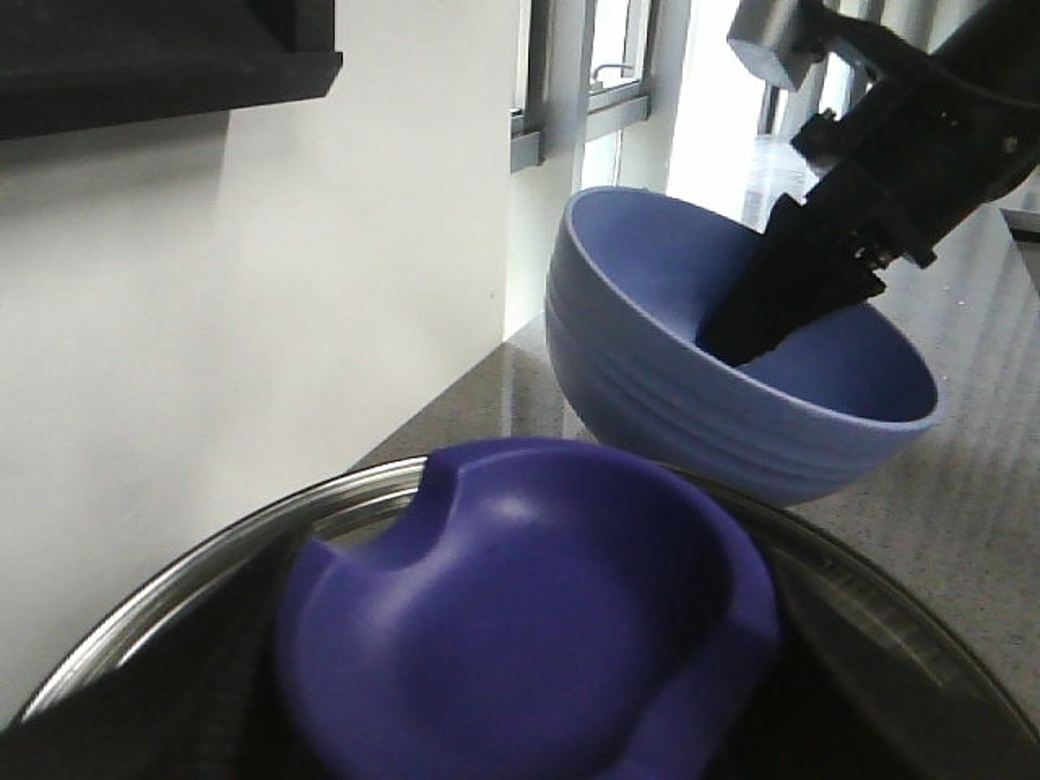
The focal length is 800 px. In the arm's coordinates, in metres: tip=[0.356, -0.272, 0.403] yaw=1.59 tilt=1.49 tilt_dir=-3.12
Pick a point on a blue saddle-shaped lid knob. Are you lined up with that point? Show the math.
Blue saddle-shaped lid knob: pixel (520, 618)
Spot straight below the gripper: (518, 585)
Offset right in the image ≈ 0.000 m
Offset up in the image ≈ -0.016 m
Image right, in the arm's axes = (cos(yaw), sin(yaw)) = (cos(1.59), sin(1.59)) = (-0.019, 1.000)
Image up, in the arm's axes = (-sin(yaw), cos(yaw)) = (-1.000, -0.019)
Move = offset right × image right + offset up × image up = 0.000 × (-0.019, 1.000) + (-0.016) × (-1.000, -0.019) = (0.016, 0.000) m
New position = tip + move = (0.356, -0.272) + (0.016, 0.000) = (0.372, -0.272) m
Length of the move = √(0.016² + 0.000²) = 0.016 m
Lined up (within 0.02 m)? 0.016 < 0.02, so yes
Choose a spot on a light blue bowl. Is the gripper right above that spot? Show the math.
Light blue bowl: pixel (715, 392)
Spot straight below the gripper: (518, 585)
Offset right in the image ≈ 0.061 m
Offset up in the image ≈ 0.126 m
Image right, in the arm's axes = (cos(yaw), sin(yaw)) = (cos(1.59), sin(1.59)) = (-0.019, 1.000)
Image up, in the arm's axes = (-sin(yaw), cos(yaw)) = (-1.000, -0.019)
Move = offset right × image right + offset up × image up = 0.061 × (-0.019, 1.000) + 0.126 × (-1.000, -0.019) = (-0.127, 0.059) m
New position = tip + move = (0.356, -0.272) + (-0.127, 0.059) = (0.229, -0.213) m
Length of the move = √((-0.127)² + 0.059²) = 0.140 m
Lined up (within 0.02 m)? 0.140 ≥ 0.02, so no
